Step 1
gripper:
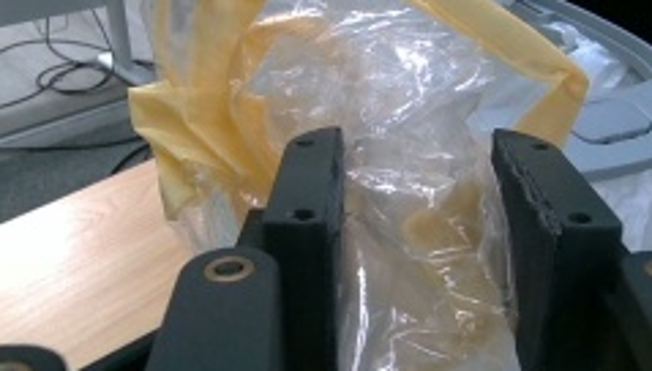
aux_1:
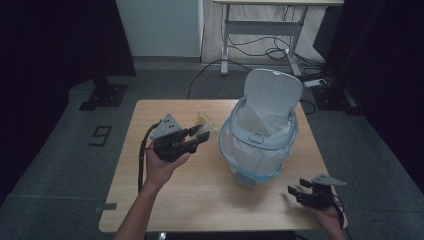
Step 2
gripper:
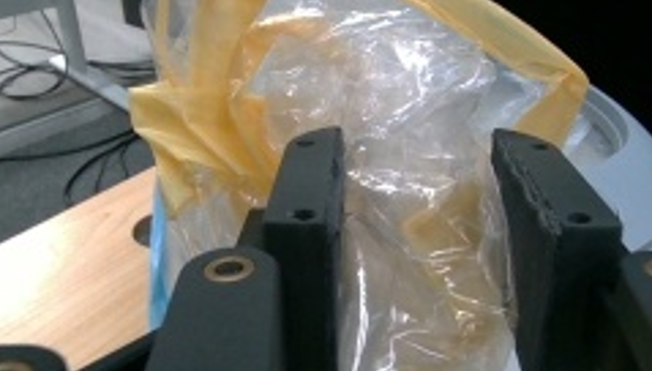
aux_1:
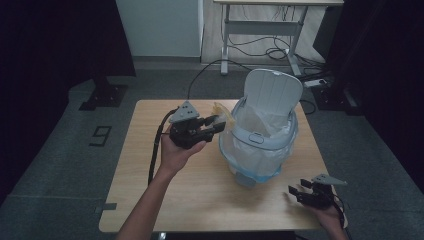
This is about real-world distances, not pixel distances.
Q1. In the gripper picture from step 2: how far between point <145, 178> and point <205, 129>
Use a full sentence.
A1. The actual distance between point <145, 178> and point <205, 129> is close to 19.6 inches.

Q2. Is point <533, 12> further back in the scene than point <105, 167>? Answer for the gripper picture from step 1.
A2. Nope.

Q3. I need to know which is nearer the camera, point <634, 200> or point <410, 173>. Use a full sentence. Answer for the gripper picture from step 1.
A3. Measured from the camera, the closer of point <634, 200> and point <410, 173> is point <410, 173>.

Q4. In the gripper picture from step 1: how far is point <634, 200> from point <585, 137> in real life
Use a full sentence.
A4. Taking depth into account, point <585, 137> and point <634, 200> are 1.2 inches apart.

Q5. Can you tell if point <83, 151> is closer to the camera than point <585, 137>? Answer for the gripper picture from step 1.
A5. Nope.

